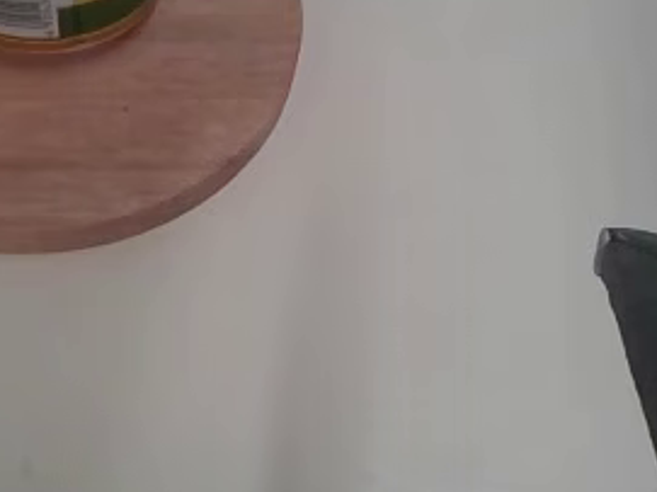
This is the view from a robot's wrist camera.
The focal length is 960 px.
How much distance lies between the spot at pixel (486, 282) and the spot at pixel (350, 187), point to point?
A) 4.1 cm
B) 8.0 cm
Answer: A
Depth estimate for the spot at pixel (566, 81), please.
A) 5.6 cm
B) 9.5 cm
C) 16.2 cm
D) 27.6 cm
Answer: D
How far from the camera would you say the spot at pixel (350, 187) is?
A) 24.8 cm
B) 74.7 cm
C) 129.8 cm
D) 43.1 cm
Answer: A
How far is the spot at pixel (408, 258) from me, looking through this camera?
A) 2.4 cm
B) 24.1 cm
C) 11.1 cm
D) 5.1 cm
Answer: B
